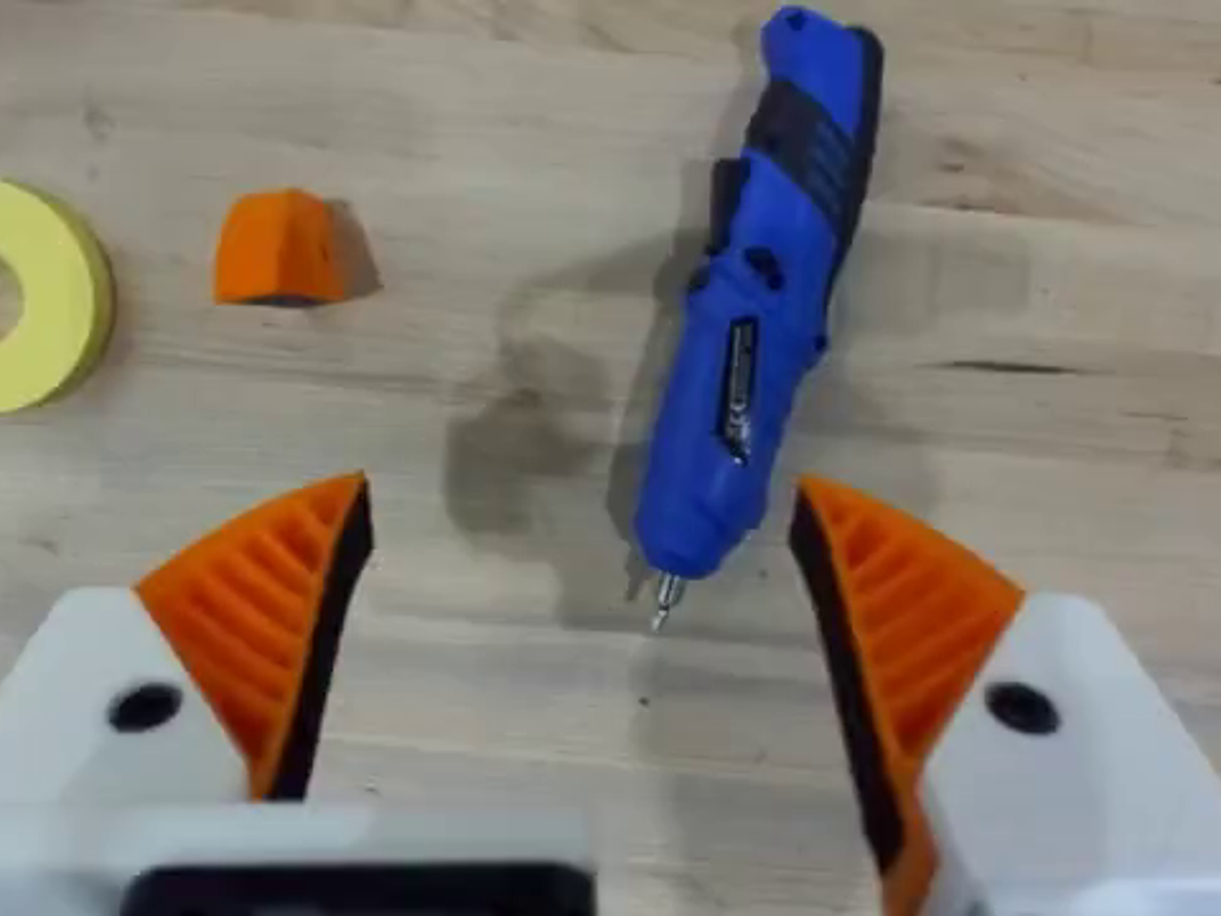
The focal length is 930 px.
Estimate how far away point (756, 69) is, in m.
0.351
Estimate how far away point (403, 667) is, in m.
0.382
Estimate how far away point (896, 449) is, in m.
0.369
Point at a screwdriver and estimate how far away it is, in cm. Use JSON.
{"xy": [787, 192], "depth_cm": 32.0}
